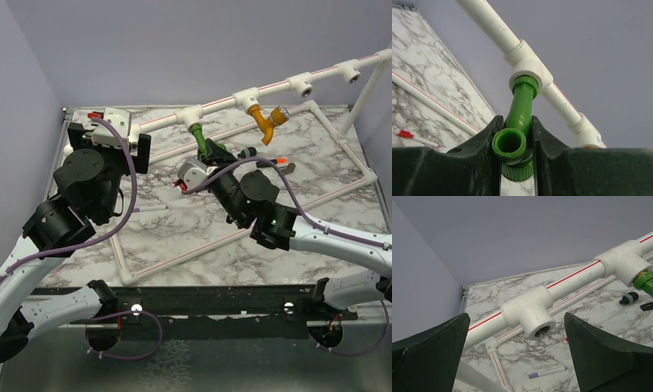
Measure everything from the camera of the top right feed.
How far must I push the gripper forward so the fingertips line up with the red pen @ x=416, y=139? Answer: I'd say 0.106 m.
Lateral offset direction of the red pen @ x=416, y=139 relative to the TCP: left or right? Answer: For the red pen @ x=416, y=139, it's left.
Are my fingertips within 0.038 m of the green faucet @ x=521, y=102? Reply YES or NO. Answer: YES
